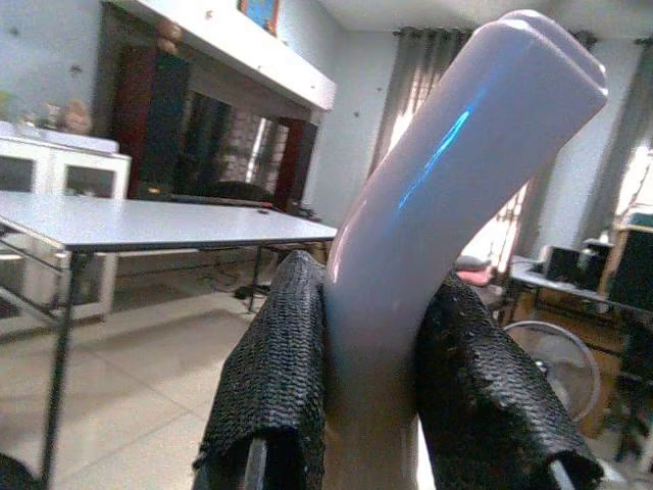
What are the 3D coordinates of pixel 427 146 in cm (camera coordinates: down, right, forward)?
(-1.7, 1.8, 7.3)

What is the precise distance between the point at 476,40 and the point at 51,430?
1188 mm

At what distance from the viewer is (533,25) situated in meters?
0.070

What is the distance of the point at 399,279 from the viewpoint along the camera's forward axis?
7.2 centimetres

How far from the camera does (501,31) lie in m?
0.071

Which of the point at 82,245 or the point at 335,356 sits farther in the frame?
the point at 82,245

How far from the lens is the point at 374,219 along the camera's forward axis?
7.5 cm

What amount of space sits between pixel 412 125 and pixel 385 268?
0.098ft

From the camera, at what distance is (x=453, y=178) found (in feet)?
0.231

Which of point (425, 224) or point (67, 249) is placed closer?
point (425, 224)

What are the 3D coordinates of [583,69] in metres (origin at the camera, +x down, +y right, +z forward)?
(-0.029, 0.043, 0.068)

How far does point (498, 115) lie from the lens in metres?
0.069

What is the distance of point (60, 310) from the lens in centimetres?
93.1

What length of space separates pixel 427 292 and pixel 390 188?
20 mm

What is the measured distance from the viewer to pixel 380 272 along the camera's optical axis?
73mm

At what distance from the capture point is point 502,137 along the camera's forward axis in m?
0.069

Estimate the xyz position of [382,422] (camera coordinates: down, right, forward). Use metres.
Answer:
(0.033, 0.011, 0.077)

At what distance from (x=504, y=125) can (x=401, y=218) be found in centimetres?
2.3

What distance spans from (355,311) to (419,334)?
0.013 metres

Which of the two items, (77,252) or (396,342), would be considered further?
(77,252)
